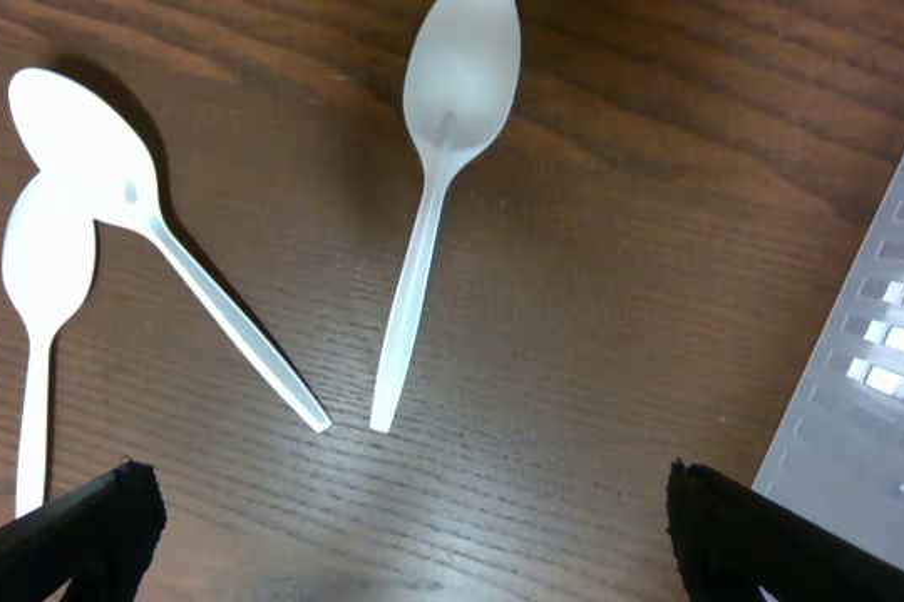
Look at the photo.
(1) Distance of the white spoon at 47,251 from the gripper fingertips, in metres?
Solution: 0.191
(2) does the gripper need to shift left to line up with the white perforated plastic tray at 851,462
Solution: No.
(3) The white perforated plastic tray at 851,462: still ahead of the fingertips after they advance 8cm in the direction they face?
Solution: No.
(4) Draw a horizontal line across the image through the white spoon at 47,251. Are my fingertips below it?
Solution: Yes.
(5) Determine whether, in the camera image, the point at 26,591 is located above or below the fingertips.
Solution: Below.
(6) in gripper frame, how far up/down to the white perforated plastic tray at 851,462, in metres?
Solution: down: 0.052
